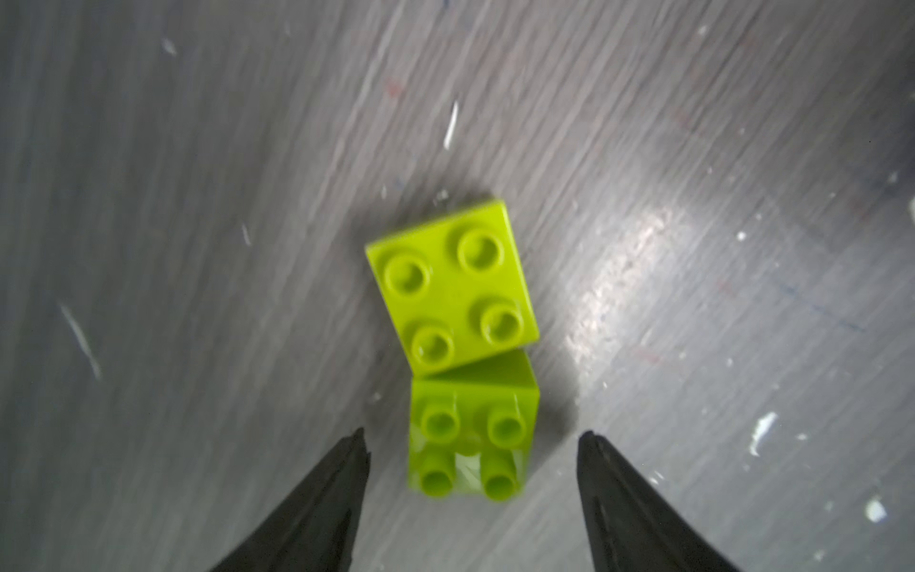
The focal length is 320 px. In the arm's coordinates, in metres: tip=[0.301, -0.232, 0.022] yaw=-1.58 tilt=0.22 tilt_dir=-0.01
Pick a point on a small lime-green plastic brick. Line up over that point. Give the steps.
Small lime-green plastic brick: pixel (475, 386)
Going straight down, the gripper lands at: (466, 456)
Gap right in the image ≈ 0.003 m
Gap up in the image ≈ 0.029 m
Image right, in the arm's axes = (cos(yaw), sin(yaw)) = (cos(-1.58), sin(-1.58)) = (-0.009, -1.000)
Image up, in the arm's axes = (-sin(yaw), cos(yaw)) = (1.000, -0.009)
Move = gap right × image right + gap up × image up = 0.003 × (-0.009, -1.000) + 0.029 × (1.000, -0.009) = (0.029, -0.003) m
Goal = tip + move = (0.301, -0.232) + (0.029, -0.003) = (0.330, -0.235) m
Distance to move = √(0.029² + (-0.003)²) = 0.029 m
Already lined up (within 0.02 m)? 0.029 ≥ 0.02, so no
